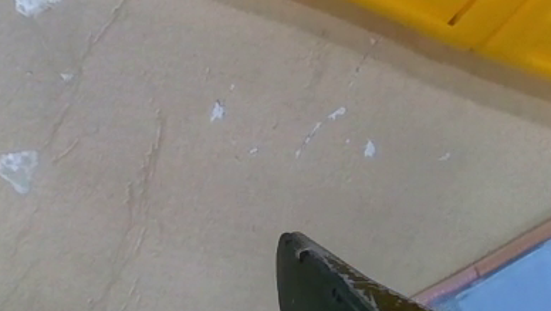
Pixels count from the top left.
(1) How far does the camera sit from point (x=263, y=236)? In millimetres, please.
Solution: 265 mm
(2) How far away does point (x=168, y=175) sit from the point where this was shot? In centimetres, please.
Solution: 25.0 cm
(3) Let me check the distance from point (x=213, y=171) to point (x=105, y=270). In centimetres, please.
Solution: 6.1 cm
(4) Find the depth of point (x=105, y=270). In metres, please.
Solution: 0.241 m
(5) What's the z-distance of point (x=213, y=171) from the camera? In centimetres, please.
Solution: 25.7 cm
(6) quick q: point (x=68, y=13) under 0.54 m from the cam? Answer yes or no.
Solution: yes
